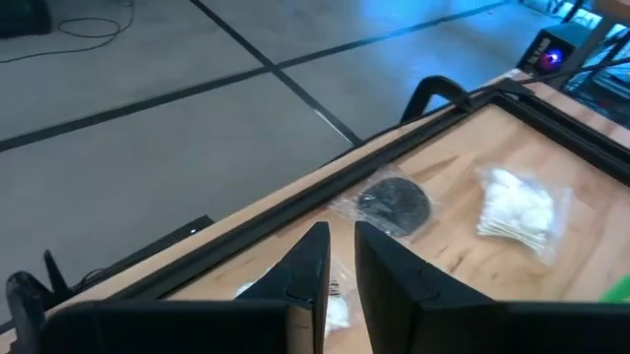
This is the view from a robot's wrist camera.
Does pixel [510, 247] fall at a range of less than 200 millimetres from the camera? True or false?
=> false
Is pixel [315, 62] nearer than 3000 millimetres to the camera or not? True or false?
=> true
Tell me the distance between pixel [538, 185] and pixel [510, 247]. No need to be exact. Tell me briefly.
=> The distance is about 87 millimetres.
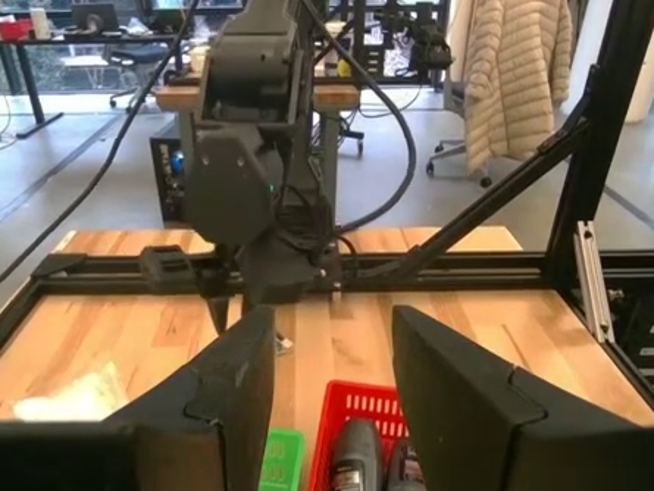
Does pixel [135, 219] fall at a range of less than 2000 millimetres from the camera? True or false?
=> false
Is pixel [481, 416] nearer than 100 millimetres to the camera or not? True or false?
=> true
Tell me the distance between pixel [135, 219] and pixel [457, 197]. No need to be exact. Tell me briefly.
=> The distance is about 1919 millimetres.
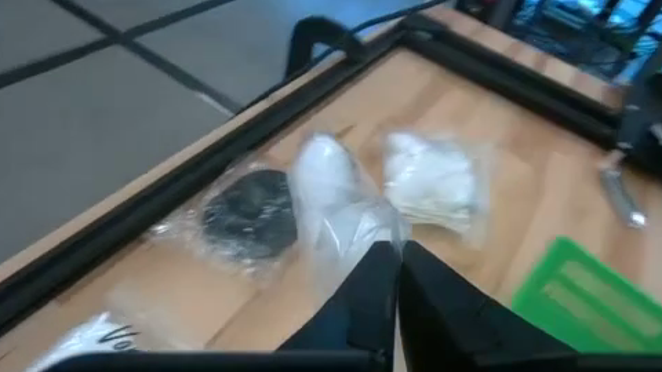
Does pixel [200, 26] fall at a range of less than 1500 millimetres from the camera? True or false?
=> false
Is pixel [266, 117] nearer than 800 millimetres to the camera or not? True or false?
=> true
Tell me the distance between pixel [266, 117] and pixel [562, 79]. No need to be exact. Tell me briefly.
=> The distance is about 453 millimetres.
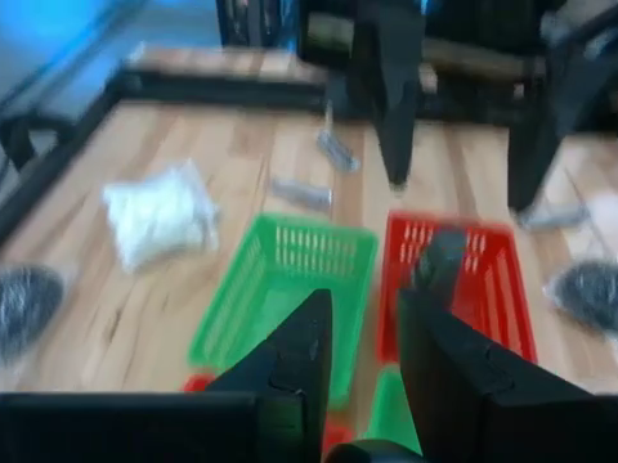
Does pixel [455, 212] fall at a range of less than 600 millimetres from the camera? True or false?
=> true
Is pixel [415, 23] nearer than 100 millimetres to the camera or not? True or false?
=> false
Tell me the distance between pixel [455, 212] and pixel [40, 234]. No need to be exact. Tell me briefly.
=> The distance is about 444 millimetres.
